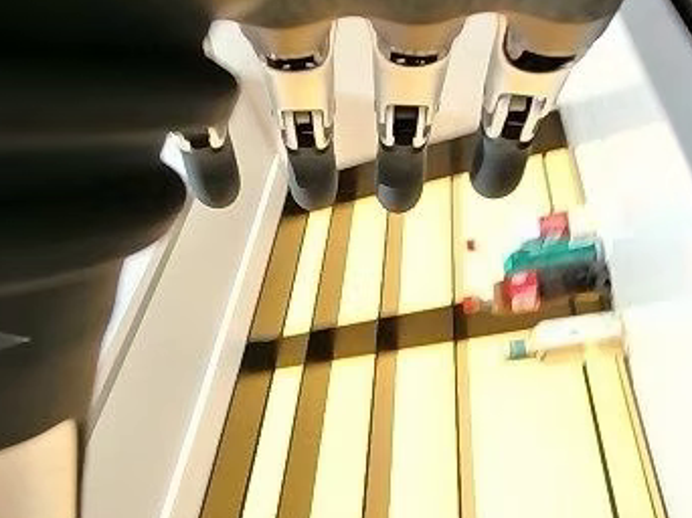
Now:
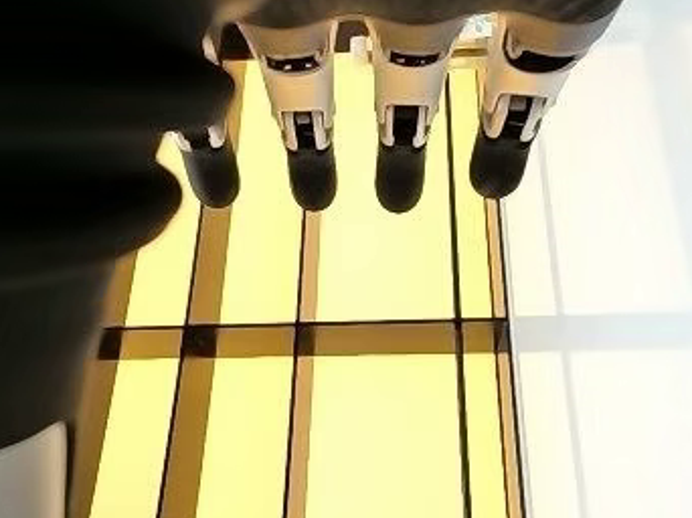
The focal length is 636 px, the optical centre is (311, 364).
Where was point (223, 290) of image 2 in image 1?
out of view
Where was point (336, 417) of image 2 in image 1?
out of view
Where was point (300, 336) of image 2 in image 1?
out of view
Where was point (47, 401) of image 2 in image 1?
on the gripper
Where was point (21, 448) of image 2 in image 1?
on the gripper
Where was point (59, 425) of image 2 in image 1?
on the gripper
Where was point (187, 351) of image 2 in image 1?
out of view
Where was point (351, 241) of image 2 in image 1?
out of view
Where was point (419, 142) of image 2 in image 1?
on the gripper
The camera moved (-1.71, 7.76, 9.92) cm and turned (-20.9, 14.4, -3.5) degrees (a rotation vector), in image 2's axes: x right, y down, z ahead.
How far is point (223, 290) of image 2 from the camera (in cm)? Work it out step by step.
Same point in image 1: out of view, so can't triangulate
Estimated depth ≈ 83.8 cm
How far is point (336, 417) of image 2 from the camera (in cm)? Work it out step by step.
Same point in image 1: out of view, so can't triangulate
Estimated depth ≈ 78.1 cm
